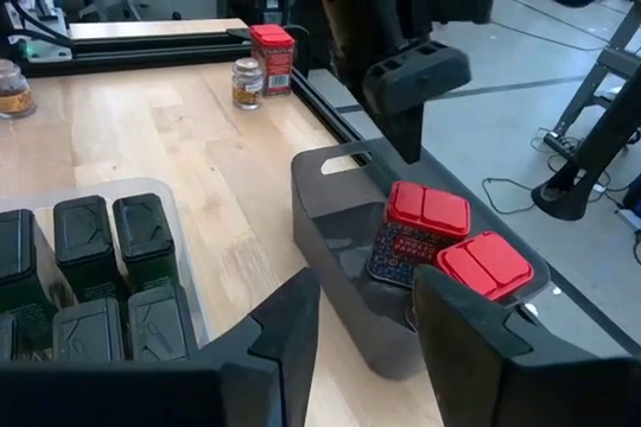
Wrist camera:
- Which side of the fingers is the red-topped tin at (482, 261) on, and how far over? Give it in inches. Return JSON. Positive means left.
- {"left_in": -4.0}
- Sideways distance, fingertips to the red-topped container at (426, 214)? Give it in inches. Return JSON. Count left as positive.
- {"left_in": -2.7}
- With 23 inches more along my pointing direction, would I still be short of the dark tray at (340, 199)? Return JSON.
- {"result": false}
- how far is the red-topped container at (426, 214) in front of gripper along the direction its pointing
Give it in inches. Return JSON.
- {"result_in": 7.4}
- Give me the range from the camera to the red-topped tin at (482, 261). Give it in inches. Return JSON.
- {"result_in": 10.8}
